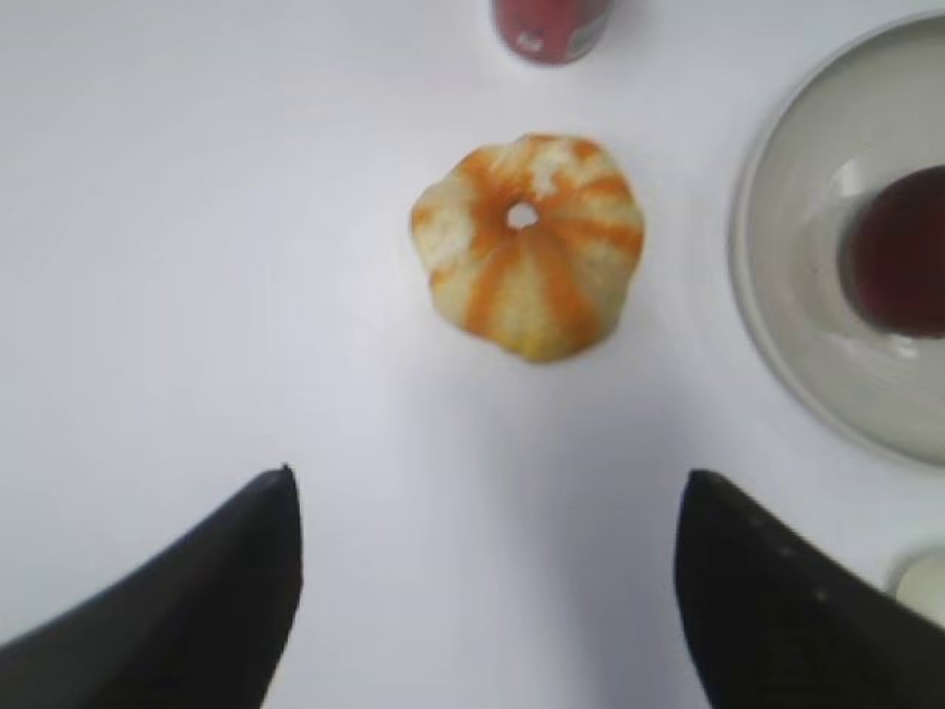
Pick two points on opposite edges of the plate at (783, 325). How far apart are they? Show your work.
Real size: about 16.2 cm
Edge pixels: (837, 53), (837, 429)
Size in the image = 429 - 53 = 376 px
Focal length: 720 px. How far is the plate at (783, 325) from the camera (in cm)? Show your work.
Depth = focal length * real size / size in the image = 720 * 16.2 / 376 = 31.0 cm
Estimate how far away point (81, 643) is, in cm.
7.2
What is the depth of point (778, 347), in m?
0.32
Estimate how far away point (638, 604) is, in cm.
33.6
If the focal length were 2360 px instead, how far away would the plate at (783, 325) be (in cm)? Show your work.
Depth = focal length * real size / size in the image = 2360 * 16.2 / 376 = 101.7 cm
